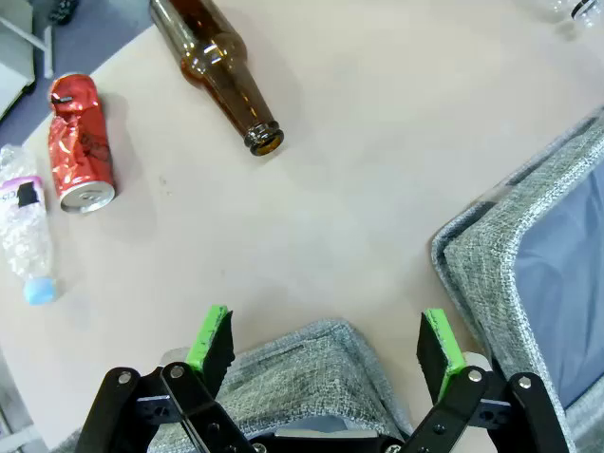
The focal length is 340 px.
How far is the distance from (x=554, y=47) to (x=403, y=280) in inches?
10.28

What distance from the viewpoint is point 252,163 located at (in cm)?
25.5

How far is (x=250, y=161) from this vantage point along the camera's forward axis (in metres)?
0.26

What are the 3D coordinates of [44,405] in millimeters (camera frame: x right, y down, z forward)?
(-290, 199, 269)

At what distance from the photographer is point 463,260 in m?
0.17

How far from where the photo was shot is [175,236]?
0.26 metres

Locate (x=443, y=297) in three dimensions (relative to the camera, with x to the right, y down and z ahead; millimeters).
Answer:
(100, 50, 225)

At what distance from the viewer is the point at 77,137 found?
0.781 feet

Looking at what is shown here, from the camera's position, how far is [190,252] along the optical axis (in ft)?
0.84

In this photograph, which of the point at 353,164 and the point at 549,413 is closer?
the point at 549,413

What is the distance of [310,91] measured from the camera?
25.3 centimetres

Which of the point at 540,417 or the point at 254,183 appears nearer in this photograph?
the point at 540,417

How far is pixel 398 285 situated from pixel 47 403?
38.2 centimetres

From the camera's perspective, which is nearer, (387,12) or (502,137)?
(502,137)

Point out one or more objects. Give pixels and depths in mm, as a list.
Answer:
- dented red can (79, 142): 238 mm
- crushed plastic bottle (23, 226): 248 mm

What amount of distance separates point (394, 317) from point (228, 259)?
0.13 meters

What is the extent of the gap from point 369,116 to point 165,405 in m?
0.23

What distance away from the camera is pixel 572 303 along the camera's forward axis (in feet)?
0.65
